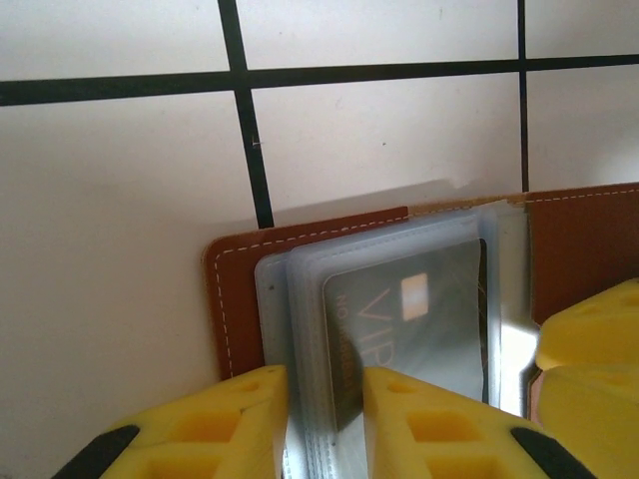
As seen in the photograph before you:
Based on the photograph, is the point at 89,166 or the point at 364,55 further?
the point at 364,55

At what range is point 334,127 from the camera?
0.098 meters

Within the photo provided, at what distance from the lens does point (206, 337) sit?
0.291ft

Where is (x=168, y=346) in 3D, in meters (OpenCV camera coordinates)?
(-0.032, 0.023, 0.085)

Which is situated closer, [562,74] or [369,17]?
[369,17]

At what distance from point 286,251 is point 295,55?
0.045 meters

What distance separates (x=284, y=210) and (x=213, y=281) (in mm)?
23

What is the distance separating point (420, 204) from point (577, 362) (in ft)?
0.207

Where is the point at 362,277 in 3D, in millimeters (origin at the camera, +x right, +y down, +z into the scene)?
(11, 9, 94)

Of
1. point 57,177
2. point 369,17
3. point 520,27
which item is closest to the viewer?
point 57,177

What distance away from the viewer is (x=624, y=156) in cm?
17.3

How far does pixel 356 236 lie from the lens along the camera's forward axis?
0.326ft

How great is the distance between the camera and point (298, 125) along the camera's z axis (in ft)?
0.305

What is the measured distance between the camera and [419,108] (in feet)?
0.364

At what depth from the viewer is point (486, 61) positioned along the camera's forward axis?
0.400 ft

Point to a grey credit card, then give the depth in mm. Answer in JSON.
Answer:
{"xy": [418, 309], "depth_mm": 104}

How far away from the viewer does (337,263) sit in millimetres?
91

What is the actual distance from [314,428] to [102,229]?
65mm
